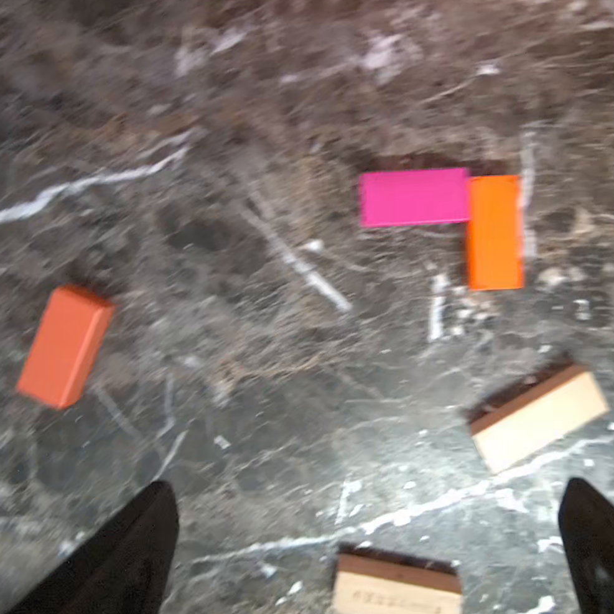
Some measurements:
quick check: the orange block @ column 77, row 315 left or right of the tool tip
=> Left, judging by the image.
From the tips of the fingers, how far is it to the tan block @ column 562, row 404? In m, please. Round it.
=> Something like 0.19 metres.
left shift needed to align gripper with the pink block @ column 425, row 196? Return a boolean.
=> False
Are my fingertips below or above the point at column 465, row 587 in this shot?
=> The fingertips appear above the point at column 465, row 587 in the shot.
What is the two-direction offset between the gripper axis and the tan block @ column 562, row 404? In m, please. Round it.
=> Aligning the claw with the tan block @ column 562, row 404 in the gripper's frame takes 0.11 metres right and 0.09 metres down.
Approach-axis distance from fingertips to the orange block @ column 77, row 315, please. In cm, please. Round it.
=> Close to 14 centimetres.
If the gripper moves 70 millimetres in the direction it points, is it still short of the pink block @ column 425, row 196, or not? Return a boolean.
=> True
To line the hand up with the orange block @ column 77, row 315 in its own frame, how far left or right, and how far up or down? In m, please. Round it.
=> The gripper should go 0.16 metres left and 0.04 metres down.
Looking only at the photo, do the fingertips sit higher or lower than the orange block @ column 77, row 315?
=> The fingertips are lower in the photo.
